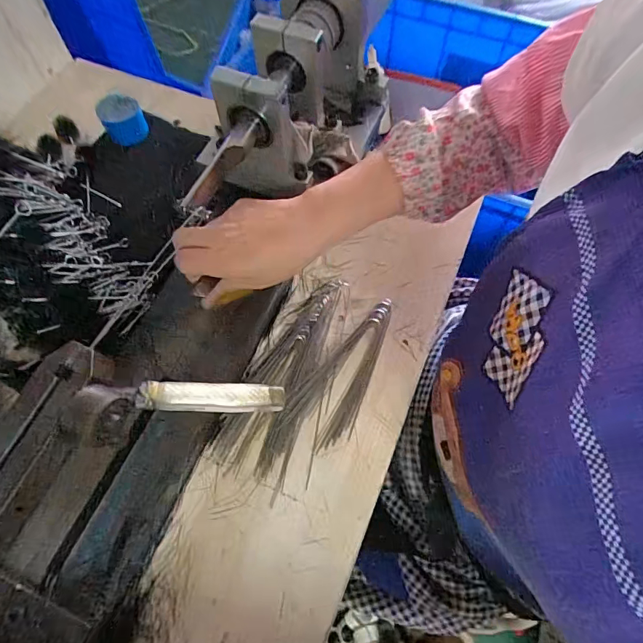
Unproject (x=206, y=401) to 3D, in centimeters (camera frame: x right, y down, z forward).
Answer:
(-7.4, 5.1, 26.9)

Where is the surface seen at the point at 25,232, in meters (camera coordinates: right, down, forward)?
(-0.279, -0.084, 0.393)

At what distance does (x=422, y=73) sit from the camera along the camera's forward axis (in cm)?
83.4

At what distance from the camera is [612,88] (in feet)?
0.719

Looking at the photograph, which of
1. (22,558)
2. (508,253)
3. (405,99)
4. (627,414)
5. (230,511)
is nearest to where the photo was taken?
(627,414)

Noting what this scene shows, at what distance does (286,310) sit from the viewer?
1.439 feet

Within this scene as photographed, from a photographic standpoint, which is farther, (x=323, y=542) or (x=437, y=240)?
(x=437, y=240)

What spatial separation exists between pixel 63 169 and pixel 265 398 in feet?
1.263

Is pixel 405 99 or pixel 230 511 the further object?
pixel 405 99

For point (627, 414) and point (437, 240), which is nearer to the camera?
point (627, 414)

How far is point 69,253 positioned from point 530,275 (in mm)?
407

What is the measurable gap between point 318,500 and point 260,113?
0.329 metres

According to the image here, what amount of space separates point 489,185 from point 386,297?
0.146 metres

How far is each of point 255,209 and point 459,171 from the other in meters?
0.172

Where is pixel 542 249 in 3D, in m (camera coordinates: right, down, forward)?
(0.124, -0.040, 0.234)

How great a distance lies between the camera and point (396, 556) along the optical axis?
0.405 meters

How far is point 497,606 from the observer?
0.385 metres

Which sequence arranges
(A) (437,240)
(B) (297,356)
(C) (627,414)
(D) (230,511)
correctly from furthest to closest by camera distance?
(A) (437,240) > (B) (297,356) > (D) (230,511) > (C) (627,414)

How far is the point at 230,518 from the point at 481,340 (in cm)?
25.8

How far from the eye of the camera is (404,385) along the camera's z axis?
410 millimetres

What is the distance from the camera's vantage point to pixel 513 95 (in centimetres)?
31.9

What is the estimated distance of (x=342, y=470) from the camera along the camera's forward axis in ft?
1.243

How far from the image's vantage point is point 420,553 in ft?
1.290
